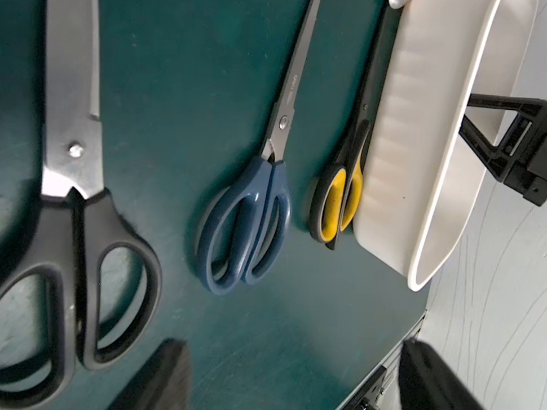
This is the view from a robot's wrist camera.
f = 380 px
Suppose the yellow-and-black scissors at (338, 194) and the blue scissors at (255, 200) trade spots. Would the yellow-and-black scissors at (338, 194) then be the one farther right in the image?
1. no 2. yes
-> 1
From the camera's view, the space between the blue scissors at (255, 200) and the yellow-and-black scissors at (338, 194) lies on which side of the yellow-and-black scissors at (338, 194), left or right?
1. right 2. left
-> 2
